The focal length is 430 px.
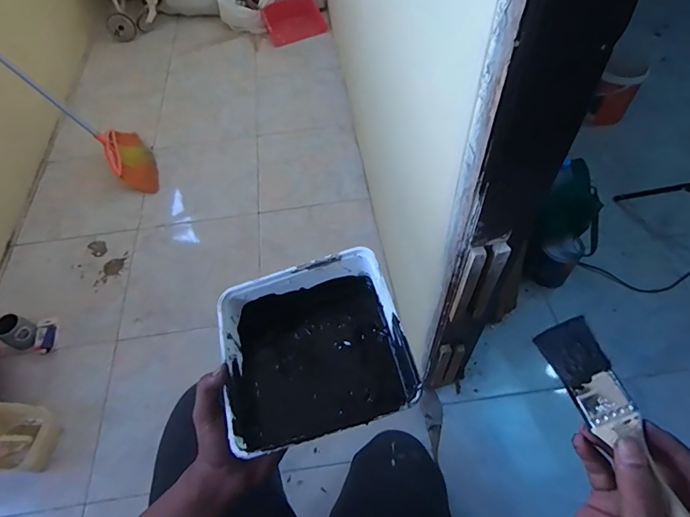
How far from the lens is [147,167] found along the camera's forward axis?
152.7cm

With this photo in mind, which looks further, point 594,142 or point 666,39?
point 666,39

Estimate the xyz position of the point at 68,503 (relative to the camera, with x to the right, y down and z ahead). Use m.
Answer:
(-0.617, 0.546, 0.961)

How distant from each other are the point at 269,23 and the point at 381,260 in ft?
4.373

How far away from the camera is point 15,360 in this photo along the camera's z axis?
113.3 cm

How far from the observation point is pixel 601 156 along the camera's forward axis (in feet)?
4.766

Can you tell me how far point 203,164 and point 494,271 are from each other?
125.3 centimetres

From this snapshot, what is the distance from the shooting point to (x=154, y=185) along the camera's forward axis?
4.848 feet

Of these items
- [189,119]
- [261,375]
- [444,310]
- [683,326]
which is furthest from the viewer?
[189,119]

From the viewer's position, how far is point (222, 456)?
452 millimetres

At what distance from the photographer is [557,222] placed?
108.3cm

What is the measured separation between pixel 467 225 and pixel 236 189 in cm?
108.2

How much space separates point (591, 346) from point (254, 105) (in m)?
1.659

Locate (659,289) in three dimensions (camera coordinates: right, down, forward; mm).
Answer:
(853, 84, 1150)

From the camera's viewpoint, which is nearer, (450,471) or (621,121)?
(450,471)

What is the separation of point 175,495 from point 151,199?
1.207 m

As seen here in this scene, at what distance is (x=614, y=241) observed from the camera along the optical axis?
51.44 inches

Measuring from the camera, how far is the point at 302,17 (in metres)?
2.005

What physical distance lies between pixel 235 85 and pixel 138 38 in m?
0.634

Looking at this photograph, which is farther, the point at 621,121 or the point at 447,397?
the point at 621,121

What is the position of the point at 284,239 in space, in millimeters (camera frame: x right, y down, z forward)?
(-188, -60, 1341)

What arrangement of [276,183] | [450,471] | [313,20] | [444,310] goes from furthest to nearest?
[313,20]
[276,183]
[450,471]
[444,310]

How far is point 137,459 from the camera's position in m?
1.010
